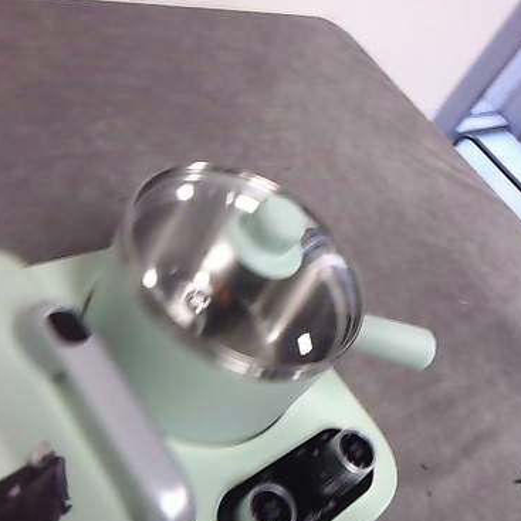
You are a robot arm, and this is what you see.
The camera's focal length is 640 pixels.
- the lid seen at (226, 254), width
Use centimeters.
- 15.2 cm
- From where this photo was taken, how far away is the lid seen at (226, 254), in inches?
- 14.6 in
